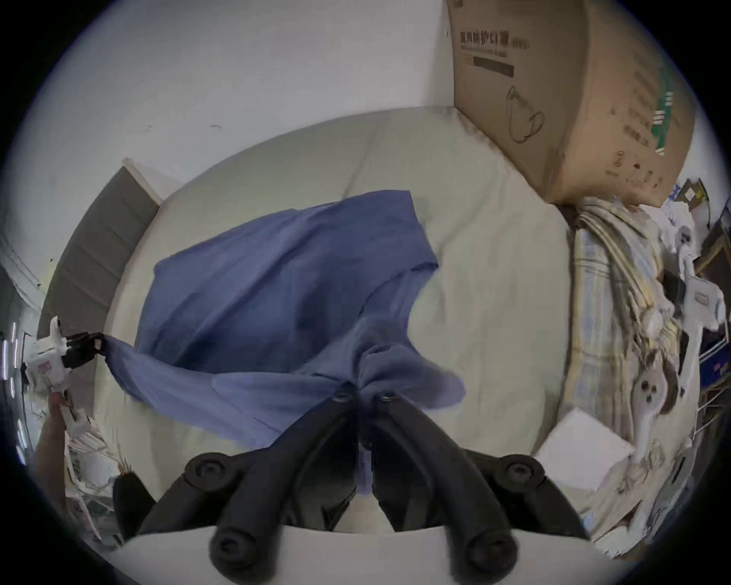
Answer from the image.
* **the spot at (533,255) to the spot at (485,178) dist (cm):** 18.0
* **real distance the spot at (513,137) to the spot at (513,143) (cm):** 1.5
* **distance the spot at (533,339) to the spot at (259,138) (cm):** 102.8
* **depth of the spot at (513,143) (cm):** 32.3
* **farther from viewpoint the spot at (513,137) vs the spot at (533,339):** spot at (513,137)
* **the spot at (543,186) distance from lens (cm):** 27.9
